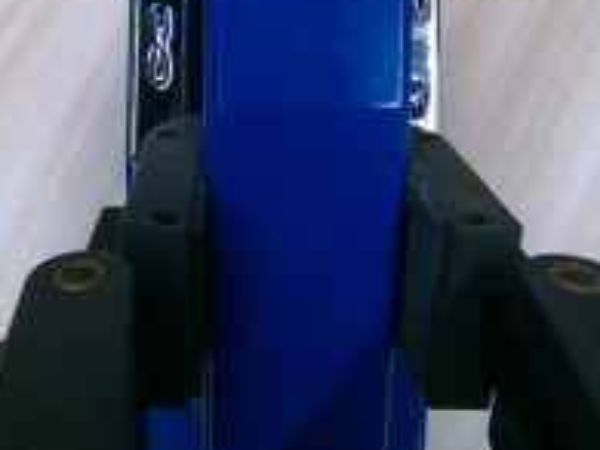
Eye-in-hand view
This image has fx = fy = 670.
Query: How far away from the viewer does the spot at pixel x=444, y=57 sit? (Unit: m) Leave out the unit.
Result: 0.168
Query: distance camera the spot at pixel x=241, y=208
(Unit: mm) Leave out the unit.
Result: 88
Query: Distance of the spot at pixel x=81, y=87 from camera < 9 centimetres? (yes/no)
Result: no
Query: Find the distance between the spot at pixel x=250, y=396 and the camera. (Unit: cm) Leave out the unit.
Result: 9.4
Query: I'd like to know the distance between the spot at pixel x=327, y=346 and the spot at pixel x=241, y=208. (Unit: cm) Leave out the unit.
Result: 2.2
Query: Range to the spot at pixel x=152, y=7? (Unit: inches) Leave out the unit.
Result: 5.0
